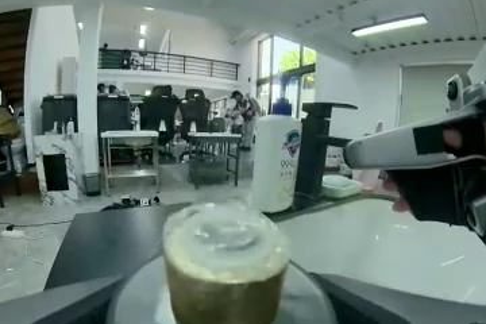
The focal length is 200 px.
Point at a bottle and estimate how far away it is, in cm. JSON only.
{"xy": [276, 155], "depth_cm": 30.7}
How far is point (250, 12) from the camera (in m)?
3.13
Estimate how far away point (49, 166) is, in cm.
203.6
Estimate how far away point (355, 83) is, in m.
4.41
